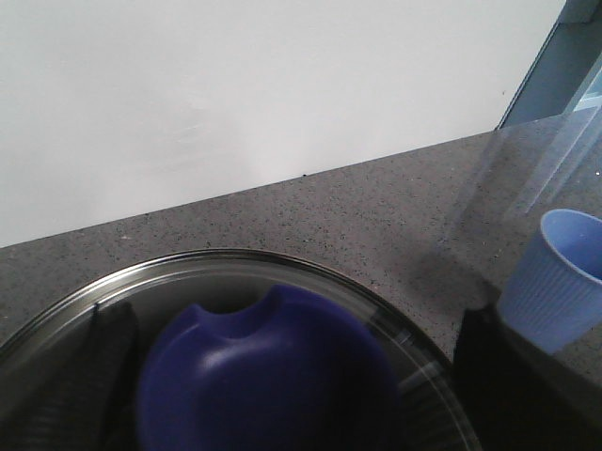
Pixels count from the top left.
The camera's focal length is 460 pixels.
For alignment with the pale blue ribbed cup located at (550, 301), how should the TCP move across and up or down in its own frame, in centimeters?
Right by 18.3 centimeters, down by 11.1 centimeters
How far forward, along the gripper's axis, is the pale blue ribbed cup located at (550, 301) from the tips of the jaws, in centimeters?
19.3 centimeters
